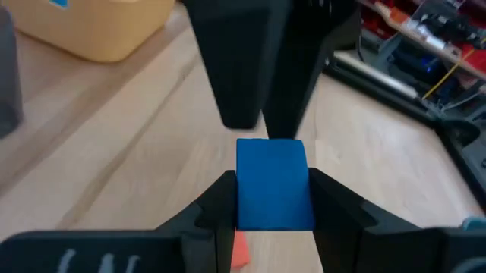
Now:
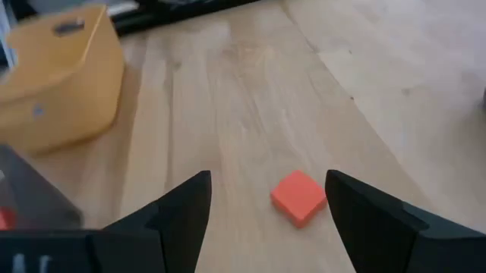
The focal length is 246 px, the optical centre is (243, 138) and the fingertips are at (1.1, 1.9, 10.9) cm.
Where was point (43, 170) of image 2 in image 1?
[22, 51]
